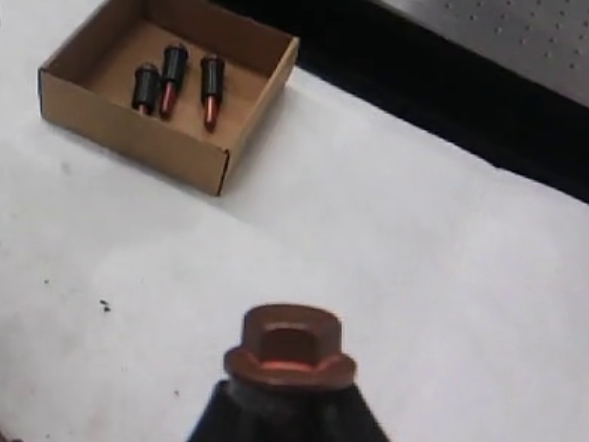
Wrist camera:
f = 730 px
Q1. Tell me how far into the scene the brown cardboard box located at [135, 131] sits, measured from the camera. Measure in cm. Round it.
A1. I'd say 52 cm.

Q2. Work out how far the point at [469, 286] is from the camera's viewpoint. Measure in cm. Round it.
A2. Roughly 56 cm.

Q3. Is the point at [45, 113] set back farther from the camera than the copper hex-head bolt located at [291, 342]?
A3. yes

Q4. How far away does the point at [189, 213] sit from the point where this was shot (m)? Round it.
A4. The camera is 0.53 m from the point at [189, 213].

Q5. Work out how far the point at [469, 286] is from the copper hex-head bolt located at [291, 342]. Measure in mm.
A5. Approximately 475 mm.

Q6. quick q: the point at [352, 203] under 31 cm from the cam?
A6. no

